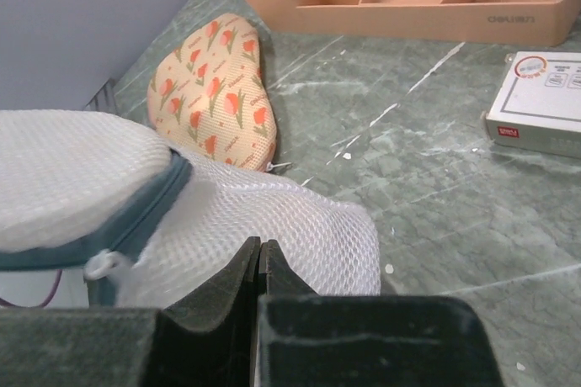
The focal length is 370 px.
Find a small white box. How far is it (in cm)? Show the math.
Position in the image: (557, 113)
Edge pixels: (555, 153), (557, 53)
Span in pixels = √((557 - 555)² + (153 - 53)²) = 100 px
True span ≈ 6.3 cm
Depth = focal length × true span / span in pixels = 370 × 6.3 / 100 = 23.3 cm
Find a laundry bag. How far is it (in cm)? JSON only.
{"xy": [61, 189], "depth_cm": 13.9}
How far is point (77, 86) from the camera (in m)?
0.711
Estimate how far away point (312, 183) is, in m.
0.348
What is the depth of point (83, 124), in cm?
18.4
